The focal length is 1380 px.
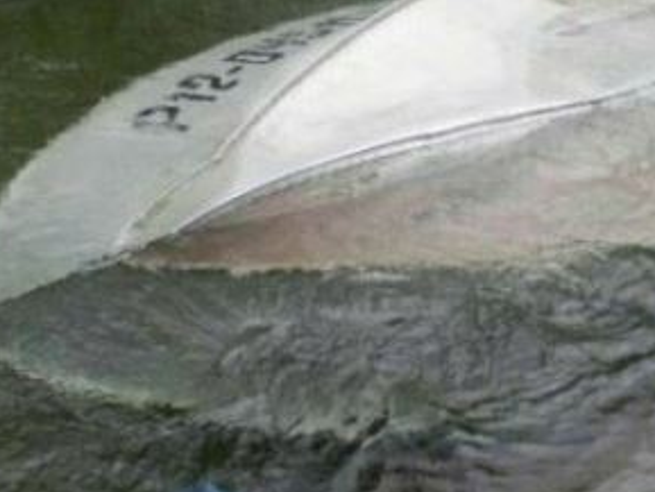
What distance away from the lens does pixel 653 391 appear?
14.0ft

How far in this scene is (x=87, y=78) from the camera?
21.5 feet

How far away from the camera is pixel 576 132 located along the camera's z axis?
213 inches

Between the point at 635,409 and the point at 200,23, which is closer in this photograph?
the point at 635,409

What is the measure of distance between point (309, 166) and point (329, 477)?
4.34 feet

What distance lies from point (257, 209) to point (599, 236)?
49.3 inches

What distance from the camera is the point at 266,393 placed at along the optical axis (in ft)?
13.4

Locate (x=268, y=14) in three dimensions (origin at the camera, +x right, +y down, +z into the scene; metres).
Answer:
(-0.32, -1.27, 7.56)

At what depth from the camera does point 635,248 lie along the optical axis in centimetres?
496

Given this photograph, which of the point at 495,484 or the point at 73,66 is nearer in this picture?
the point at 495,484

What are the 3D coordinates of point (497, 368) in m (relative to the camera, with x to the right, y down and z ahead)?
(0.52, 0.38, 4.30)

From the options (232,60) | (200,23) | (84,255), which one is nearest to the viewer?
(84,255)

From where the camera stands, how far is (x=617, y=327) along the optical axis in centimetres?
456

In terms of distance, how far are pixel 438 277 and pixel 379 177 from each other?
0.48m

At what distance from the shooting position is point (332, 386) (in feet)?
13.6

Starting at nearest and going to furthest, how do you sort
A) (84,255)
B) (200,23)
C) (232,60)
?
(84,255), (232,60), (200,23)

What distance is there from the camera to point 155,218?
4.56 metres

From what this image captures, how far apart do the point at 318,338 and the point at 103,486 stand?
91 centimetres

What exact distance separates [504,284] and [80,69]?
9.45ft

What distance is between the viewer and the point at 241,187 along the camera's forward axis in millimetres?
4634

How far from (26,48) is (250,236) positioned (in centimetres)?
294

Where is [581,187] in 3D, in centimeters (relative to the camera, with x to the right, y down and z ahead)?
(94, -22, 513)

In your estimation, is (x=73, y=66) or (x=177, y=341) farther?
(x=73, y=66)
